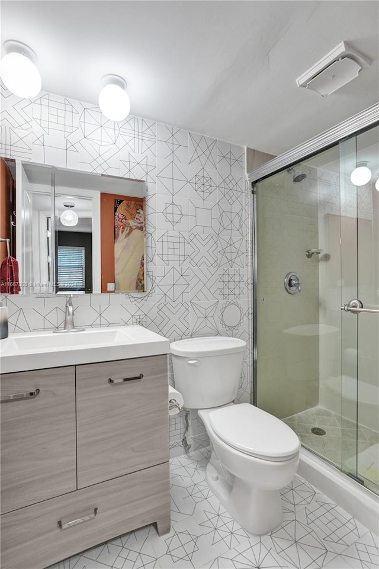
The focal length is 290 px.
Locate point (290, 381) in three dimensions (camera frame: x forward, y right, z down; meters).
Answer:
(2.09, 0.74, 0.71)

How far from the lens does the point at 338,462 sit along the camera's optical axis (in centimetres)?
154

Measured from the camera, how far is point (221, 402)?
64.9 inches

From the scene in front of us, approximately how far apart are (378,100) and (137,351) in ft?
5.99

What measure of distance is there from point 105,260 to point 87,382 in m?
0.72

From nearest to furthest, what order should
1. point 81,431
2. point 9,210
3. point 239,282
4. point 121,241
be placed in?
point 81,431, point 9,210, point 121,241, point 239,282

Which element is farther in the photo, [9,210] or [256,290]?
[256,290]

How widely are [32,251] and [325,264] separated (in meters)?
1.79

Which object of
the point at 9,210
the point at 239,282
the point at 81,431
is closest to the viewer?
the point at 81,431

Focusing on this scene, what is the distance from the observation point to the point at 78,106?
153 cm

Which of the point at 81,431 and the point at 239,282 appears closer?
the point at 81,431

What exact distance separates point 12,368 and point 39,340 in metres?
0.38

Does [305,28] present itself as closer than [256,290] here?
Yes

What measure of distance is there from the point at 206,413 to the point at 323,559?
0.73 meters

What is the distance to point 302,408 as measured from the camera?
6.89ft

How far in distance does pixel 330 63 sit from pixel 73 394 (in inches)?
69.3

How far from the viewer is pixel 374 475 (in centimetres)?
143

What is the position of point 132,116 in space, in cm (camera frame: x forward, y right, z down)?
(167, -33, -98)

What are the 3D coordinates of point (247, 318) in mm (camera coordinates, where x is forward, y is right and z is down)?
(2092, 427, 247)

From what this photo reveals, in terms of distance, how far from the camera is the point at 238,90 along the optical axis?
1.48m

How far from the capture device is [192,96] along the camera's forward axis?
1.52 m

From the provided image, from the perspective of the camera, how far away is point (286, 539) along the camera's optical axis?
1.23 meters

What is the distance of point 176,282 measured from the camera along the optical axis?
70.9 inches
